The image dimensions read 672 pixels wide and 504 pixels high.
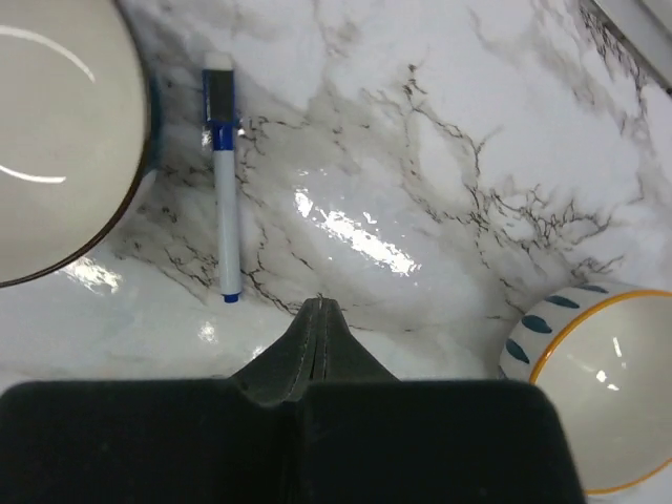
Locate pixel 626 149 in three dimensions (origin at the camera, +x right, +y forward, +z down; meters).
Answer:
(0.162, 0.230, -0.059)

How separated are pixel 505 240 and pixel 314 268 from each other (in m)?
0.107

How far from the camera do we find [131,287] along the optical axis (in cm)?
19.5

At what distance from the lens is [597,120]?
222 millimetres

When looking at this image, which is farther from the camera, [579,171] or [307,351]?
[579,171]

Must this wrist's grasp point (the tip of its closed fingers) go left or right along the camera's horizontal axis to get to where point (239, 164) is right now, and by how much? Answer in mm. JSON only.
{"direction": "left", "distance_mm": 40}

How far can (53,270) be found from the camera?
127 millimetres

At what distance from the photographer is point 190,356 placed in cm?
20.8

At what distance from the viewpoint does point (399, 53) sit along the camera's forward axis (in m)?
0.193

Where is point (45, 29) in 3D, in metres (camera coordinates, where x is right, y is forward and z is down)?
(-0.115, 0.159, -0.088)

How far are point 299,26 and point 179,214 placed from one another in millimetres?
101

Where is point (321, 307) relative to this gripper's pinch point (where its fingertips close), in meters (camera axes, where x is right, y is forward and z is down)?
(0.001, -0.015, -0.002)

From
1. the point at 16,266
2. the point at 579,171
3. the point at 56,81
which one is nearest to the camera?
the point at 16,266

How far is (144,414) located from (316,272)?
0.178 metres

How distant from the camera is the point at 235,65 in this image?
0.181 m

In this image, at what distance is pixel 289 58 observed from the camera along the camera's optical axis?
18.5 centimetres

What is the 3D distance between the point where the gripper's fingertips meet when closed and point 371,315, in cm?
7.8

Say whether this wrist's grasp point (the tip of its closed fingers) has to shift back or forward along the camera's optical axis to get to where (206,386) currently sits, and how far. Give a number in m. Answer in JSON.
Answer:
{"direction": "back", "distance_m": 0.115}

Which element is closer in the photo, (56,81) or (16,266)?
(16,266)

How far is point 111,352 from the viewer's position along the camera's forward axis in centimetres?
20.0

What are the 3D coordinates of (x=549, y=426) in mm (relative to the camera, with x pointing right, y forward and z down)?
(16, 32, 13)

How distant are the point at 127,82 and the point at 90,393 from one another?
0.165 meters

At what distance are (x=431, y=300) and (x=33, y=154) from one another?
198 millimetres

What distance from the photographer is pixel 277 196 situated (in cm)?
19.8

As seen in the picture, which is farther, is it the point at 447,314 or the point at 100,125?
the point at 447,314

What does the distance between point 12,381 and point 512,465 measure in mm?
240

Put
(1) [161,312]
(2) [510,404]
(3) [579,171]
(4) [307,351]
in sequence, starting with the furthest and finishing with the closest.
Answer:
(3) [579,171] > (1) [161,312] > (4) [307,351] > (2) [510,404]
